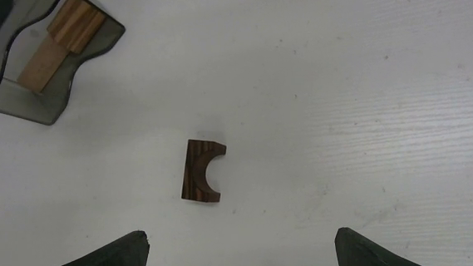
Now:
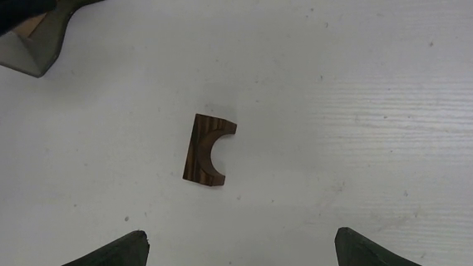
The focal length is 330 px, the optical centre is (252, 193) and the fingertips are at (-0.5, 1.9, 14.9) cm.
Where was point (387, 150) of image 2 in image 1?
[361, 153]
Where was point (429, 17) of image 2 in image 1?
[381, 35]
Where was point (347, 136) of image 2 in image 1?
[324, 145]
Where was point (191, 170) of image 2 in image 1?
[188, 190]
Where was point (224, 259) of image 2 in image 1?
out of view
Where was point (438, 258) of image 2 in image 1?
[422, 246]
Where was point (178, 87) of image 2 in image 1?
[172, 120]
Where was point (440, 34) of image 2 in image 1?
[392, 48]
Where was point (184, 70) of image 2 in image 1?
[176, 105]
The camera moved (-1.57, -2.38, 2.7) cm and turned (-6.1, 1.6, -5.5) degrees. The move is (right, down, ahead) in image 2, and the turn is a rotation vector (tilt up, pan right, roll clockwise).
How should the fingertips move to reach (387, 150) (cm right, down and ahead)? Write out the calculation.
Match in image 1: (361, 153)
Lens distortion: small
Without the rotation = (361, 153) rotated by (6.1, -1.6, 5.5) degrees = (358, 128)
Parallax in x = 358 - 387 = -29 px
Pixels from centre = 358 - 252 = 106 px
Depth = (focal length * move right - pixels from centre * move ahead) / parallax = (330 * (-1.57) - 106 * 2.7) / (-29) = (-518.1 - 286.2) / (-29) = -804.3 / (-29) = 27.7 cm
Right of the camera = (x - centre x) * depth / focal length = (387 - 252) * 27.7 / 330 = 11.3 cm
Down from the camera = (y - centre y) * depth / focal length = (150 - 193) * 27.7 / 330 = -3.6 cm
From the fingertips = (right, down, depth) - fingertips = (11.3, -3.6, 27.7) - (-0.5, 1.9, 14.9) = (11.8, -5.5, 12.8) cm
Between the fingers? no
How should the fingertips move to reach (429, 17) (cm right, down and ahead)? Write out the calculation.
Match in image 1: (381, 35)
Lens distortion: small
Without the rotation = (381, 35) rotated by (6.1, -1.6, 5.5) degrees = (394, 5)
Parallax in x = 394 - 429 = -35 px
Pixels from centre = 394 - 252 = 142 px
Depth = (focal length * move right - pixels from centre * move ahead) / parallax = (330 * (-1.57) - 142 * 2.7) / (-35) = (-518.1 - 383.4) / (-35) = -901.5 / (-35) = 25.8 cm
Right of the camera ~ 14.1 cm
Down from the camera ~ -14.0 cm
From the fingertips = (right, down, depth) - fingertips = (14.1, -14.0, 25.8) - (-0.5, 1.9, 14.9) = (14.6, -15.9, 10.9) cm
Between the fingers? no
